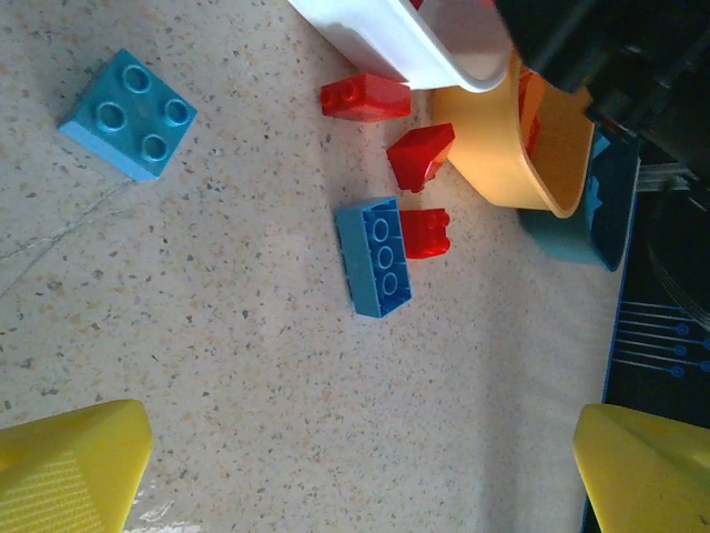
If I tell you to grab whichever is farther right in the image, which do you take, the square blue brick seen at (128, 111) or the long blue brick seen at (377, 259)?

The long blue brick

If the photo were rotated 90 degrees counterclockwise, would the square blue brick seen at (128, 111) appear above or below the long blue brick seen at (377, 259)?

Below

To bring the camera into contact with one of the square blue brick seen at (128, 111) or the long blue brick seen at (377, 259), which needs less travel?

The square blue brick

